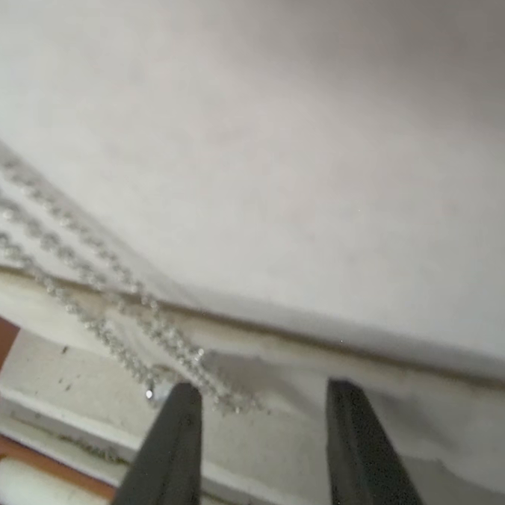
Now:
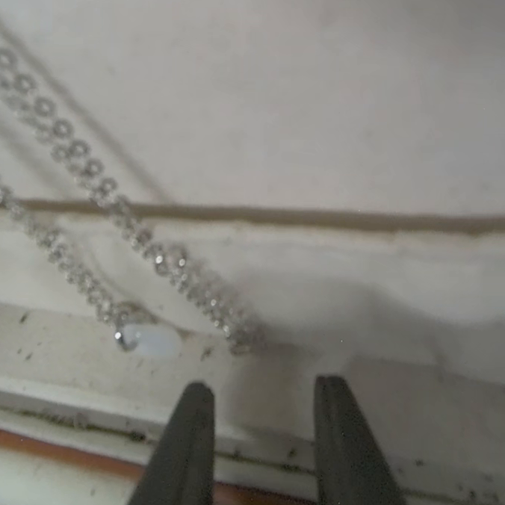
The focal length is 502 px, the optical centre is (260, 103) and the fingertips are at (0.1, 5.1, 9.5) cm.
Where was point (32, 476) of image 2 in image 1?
[66, 501]
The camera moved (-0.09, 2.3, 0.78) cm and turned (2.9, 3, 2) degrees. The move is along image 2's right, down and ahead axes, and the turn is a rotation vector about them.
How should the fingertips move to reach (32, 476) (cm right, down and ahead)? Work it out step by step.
In image 1: (66, 501)
Lens distortion: small, but non-square pixels can throw off triangulation
Estimated depth ≈ 11.9 cm
Right of the camera ≈ -5.4 cm
Down from the camera ≈ 8.3 cm
Offset = (right, down, depth) - fingertips = (-5.4, 8.3, 11.9) - (0.1, 5.1, 9.5) = (-5.5, 3.2, 2.4) cm
Between the fingers? no
